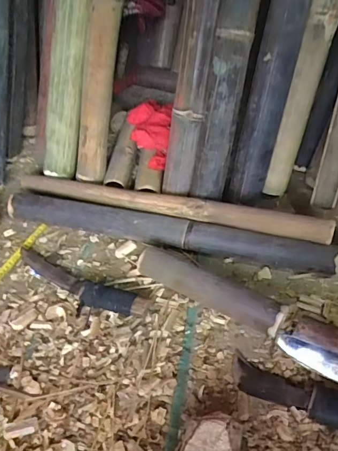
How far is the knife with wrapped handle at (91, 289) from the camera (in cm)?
75.5
